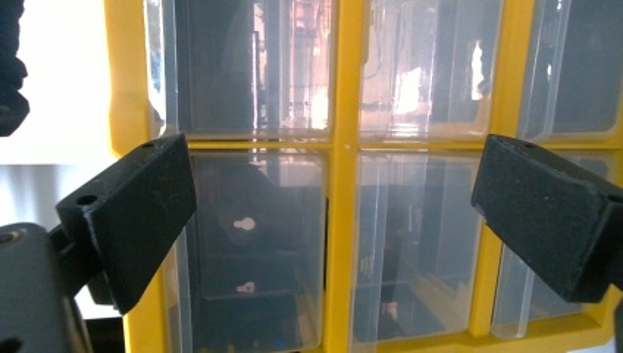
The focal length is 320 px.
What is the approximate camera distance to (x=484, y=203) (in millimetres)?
93

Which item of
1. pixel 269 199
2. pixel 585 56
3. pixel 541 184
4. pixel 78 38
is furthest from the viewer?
pixel 78 38

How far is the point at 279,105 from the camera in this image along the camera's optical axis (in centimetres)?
15.3

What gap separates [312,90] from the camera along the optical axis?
154 millimetres

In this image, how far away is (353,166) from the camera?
0.530 ft

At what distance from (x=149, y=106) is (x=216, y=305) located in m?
0.106

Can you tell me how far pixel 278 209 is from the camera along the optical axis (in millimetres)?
166

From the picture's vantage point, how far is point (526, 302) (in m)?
0.190

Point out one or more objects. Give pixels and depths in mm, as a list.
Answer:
- yellow divider [341, 241]: 167 mm

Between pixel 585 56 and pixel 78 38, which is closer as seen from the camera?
pixel 585 56

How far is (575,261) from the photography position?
66 mm

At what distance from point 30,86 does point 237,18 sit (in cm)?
183.0

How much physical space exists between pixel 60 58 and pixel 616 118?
6.309ft

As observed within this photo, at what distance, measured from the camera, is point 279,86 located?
0.499ft

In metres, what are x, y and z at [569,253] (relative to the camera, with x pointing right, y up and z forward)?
(0.055, -0.016, 0.067)

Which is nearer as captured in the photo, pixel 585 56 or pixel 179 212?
pixel 179 212

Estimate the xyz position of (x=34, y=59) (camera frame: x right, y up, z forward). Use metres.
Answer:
(-1.253, 0.530, 1.434)

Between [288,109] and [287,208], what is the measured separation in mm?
50
